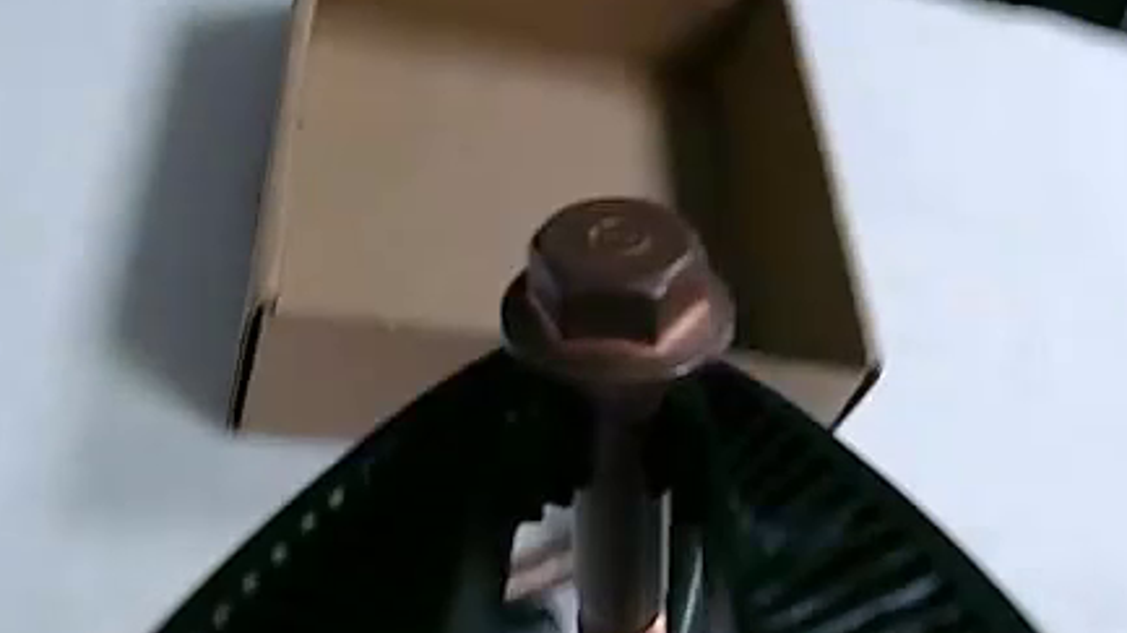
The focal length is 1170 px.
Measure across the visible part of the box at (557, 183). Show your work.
Physical span ~ 15.8 cm
Edge pixels: (273, 142), (843, 225)
Span in pixels = sqrt((843 - 273)**2 + (225 - 142)**2) = 576 px
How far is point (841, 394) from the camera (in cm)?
31.1
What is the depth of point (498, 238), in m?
0.368
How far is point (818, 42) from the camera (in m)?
0.501
